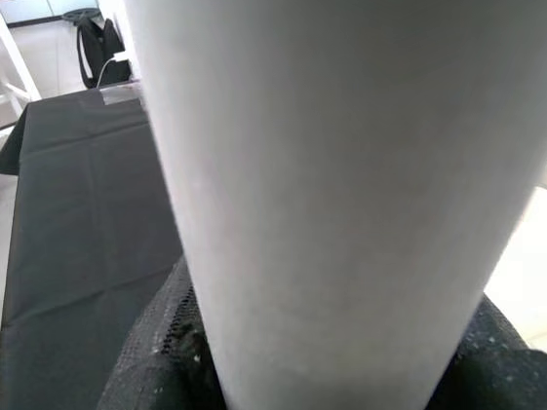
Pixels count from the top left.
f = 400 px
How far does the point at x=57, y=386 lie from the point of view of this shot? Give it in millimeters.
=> Close to 319 mm.
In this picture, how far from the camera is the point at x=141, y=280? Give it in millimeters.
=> 389 mm from the camera.
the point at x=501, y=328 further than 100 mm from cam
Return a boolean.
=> false
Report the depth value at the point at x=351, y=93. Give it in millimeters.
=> Somewhere near 43 mm.
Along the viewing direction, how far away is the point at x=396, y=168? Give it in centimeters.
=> The depth is 4.5 cm.
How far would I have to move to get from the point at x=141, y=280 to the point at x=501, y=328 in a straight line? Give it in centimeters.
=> That's roughly 36.7 cm.
